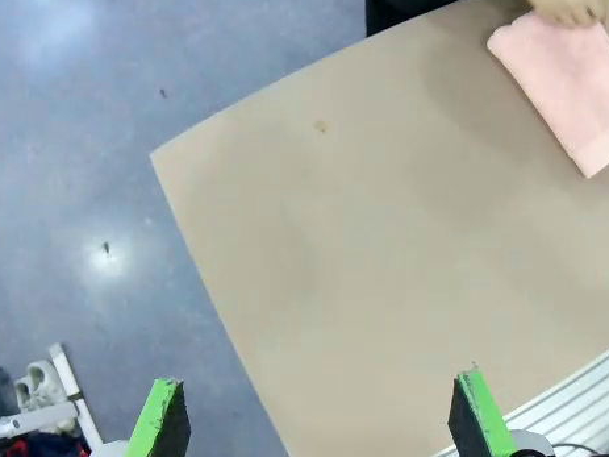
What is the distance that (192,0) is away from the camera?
1819mm

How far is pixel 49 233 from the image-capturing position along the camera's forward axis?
5.658 ft

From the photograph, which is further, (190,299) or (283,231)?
(190,299)

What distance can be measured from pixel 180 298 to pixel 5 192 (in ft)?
3.188

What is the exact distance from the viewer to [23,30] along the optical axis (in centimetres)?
195.2

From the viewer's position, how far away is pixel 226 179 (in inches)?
28.01

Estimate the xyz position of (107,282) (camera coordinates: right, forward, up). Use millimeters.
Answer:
(-731, 1658, -192)

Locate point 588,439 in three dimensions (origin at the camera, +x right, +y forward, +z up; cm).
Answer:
(51.2, 69.4, -37.5)

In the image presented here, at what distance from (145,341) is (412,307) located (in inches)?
48.73

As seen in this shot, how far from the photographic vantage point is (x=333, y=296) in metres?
0.660

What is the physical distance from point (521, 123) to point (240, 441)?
1356mm

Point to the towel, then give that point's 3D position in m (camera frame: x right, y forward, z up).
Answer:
(578, 84), at (0.404, 0.608, 0.219)

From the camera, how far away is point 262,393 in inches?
25.58

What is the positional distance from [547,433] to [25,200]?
1976mm

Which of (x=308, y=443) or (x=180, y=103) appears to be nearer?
(x=308, y=443)

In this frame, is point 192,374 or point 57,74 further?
point 57,74

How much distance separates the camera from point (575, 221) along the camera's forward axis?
2.077 feet

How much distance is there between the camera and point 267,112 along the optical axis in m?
0.723
